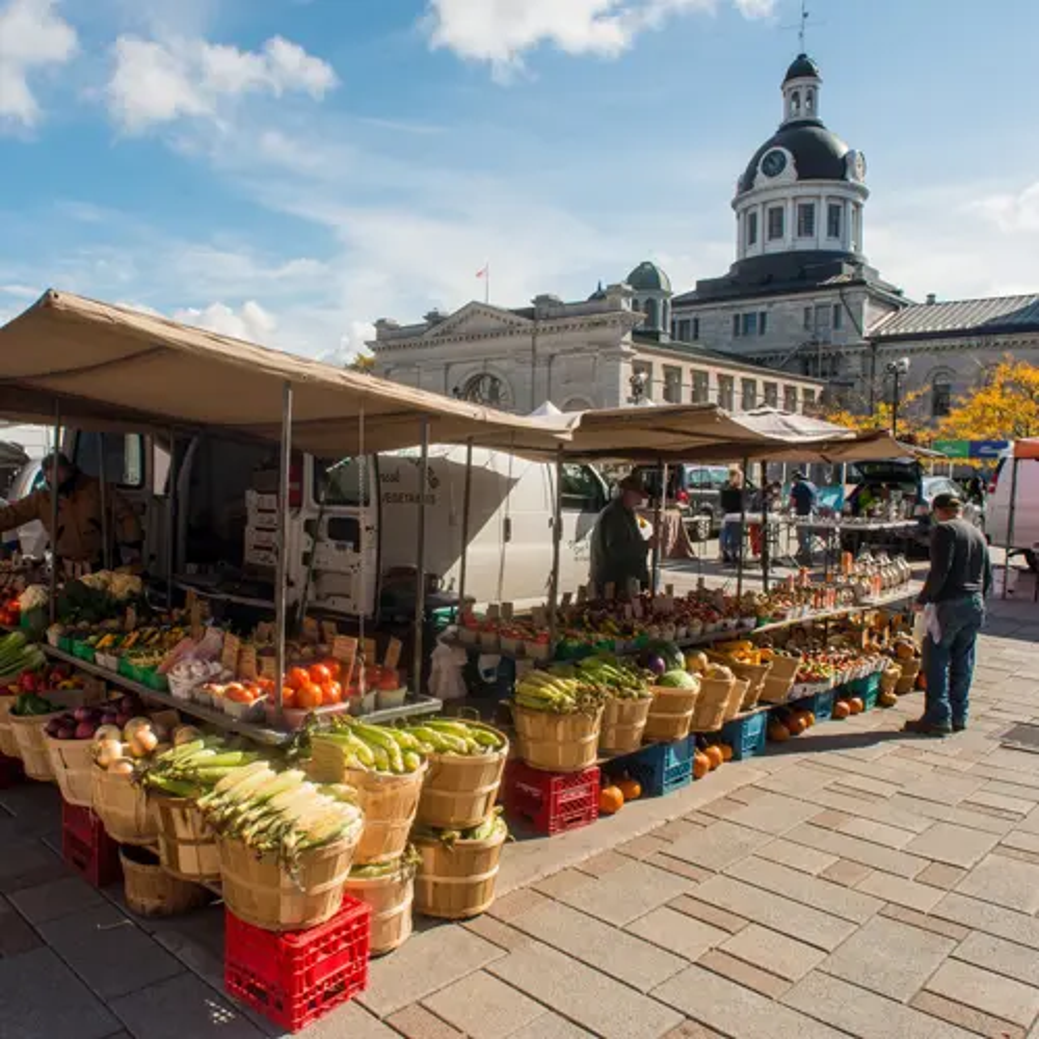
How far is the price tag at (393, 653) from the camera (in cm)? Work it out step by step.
Endpoints: (396, 637), (389, 669)
Physical size ≈ 18.0 cm
Apparent size = sqrt((396 - 389)^2 + (669 - 637)^2) = 33 px
Focal length ≈ 890 px
Distance from the camera = focal length * physical size / apparent size = 890 * 18.0 / 33 = 485.5 cm
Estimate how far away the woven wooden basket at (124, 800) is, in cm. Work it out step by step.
Endpoints: (111, 766), (139, 845)
Physical size ≈ 37.0 cm
Apparent size = sqrt((139 - 111)^2 + (845 - 766)^2) = 84 px
Distance from the camera = focal length * physical size / apparent size = 890 * 37.0 / 84 = 392.0 cm
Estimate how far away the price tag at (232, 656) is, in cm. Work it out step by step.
Endpoints: (233, 633), (228, 670)
Physical size ≈ 19.7 cm
Apparent size = sqrt((233 - 228)^2 + (670 - 633)^2) = 37 px
Distance from the camera = focal length * physical size / apparent size = 890 * 19.7 / 37 = 473.9 cm
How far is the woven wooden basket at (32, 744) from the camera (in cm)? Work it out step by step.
Endpoints: (30, 715), (35, 781)
Physical size ≈ 36.4 cm
Apparent size = sqrt((35 - 30)^2 + (781 - 715)^2) = 66 px
Distance from the camera = focal length * physical size / apparent size = 890 * 36.4 / 66 = 490.8 cm
